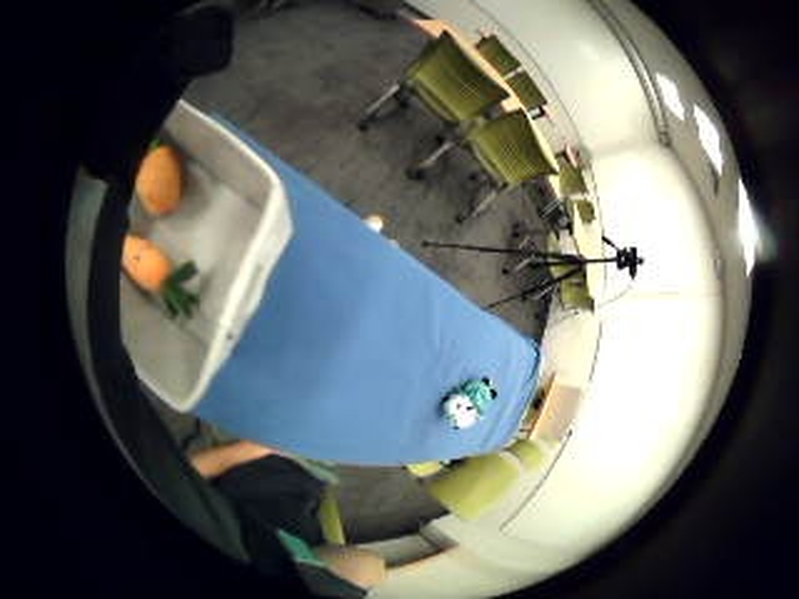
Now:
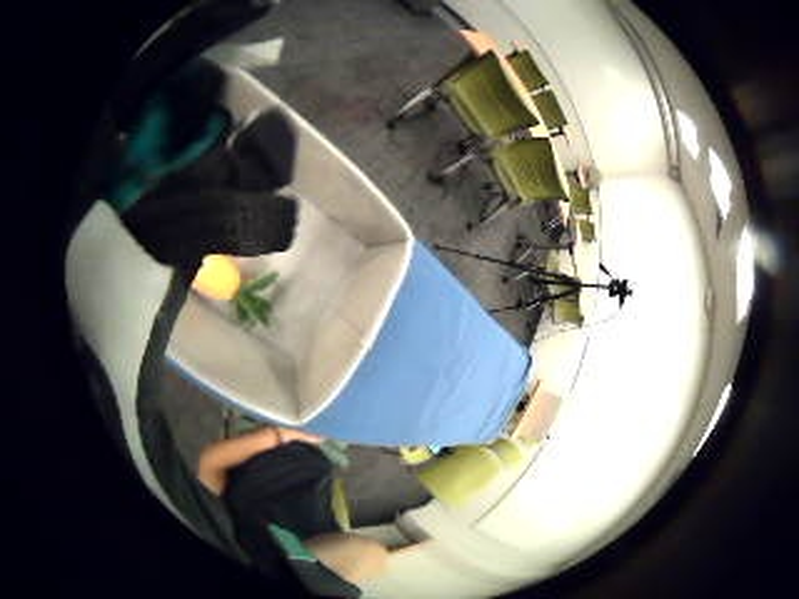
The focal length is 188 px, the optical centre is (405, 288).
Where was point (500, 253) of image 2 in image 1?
[495, 243]
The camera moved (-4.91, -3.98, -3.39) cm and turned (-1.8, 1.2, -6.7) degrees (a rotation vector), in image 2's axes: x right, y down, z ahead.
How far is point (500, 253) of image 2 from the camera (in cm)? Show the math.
Match in image 1: (495, 243)
Lens distortion: small
With the camera's turn undone = (495, 243) rotated by (1.8, -1.2, 6.7) degrees = (496, 248)
Shift in y = 248 - 253 = -5 px, too small to triangulate
Depth by eye ≈ 153.1 cm
